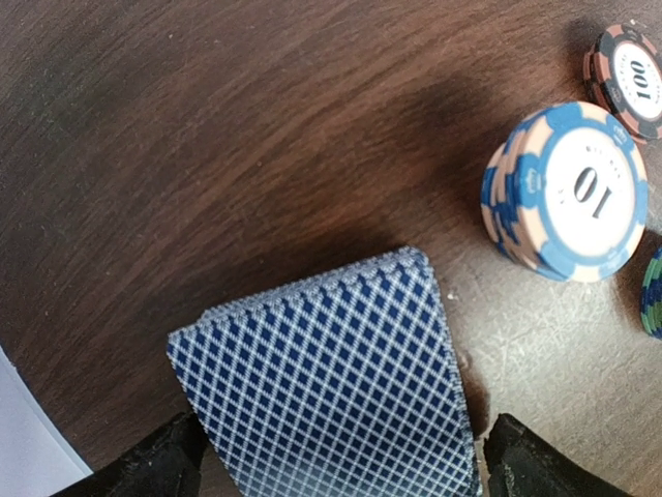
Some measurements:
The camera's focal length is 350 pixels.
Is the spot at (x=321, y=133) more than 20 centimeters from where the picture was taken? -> no
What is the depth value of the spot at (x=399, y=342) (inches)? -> 3.0 inches from the camera.
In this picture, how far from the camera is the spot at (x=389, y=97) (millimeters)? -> I'd say 84 millimeters.
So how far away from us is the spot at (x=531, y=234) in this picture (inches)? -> Its depth is about 2.4 inches.
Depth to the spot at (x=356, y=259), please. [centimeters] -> Roughly 8.9 centimeters.
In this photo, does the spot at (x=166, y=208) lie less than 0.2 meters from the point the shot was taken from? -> yes
